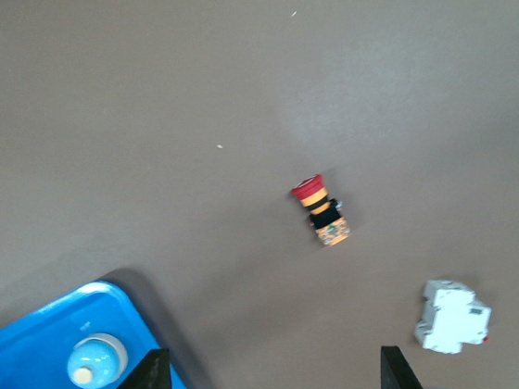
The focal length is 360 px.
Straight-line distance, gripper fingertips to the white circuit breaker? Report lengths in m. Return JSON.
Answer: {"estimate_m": 0.319}
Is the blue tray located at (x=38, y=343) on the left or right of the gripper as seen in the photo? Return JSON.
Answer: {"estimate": "left"}
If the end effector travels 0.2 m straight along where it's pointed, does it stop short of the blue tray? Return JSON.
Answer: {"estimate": true}
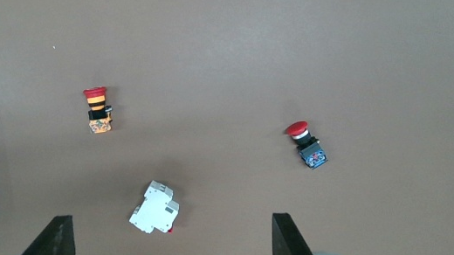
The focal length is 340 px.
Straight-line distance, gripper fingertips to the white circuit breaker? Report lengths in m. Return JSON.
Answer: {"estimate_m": 0.444}
